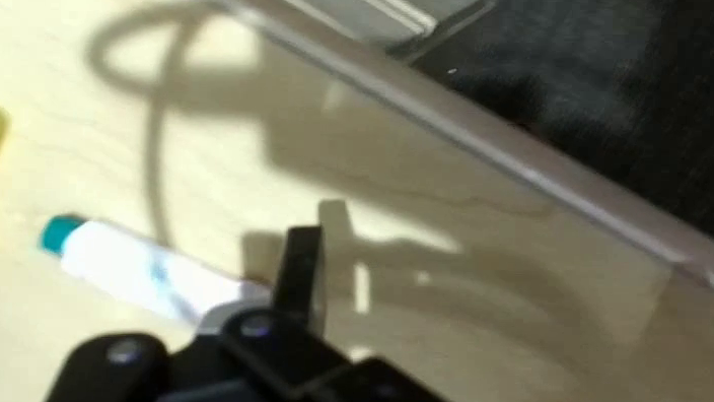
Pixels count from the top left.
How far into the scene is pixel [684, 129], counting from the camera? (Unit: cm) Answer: Maybe 103.8 cm.
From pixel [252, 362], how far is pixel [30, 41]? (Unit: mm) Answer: They're about 142 mm apart.
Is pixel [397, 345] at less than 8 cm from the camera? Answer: no
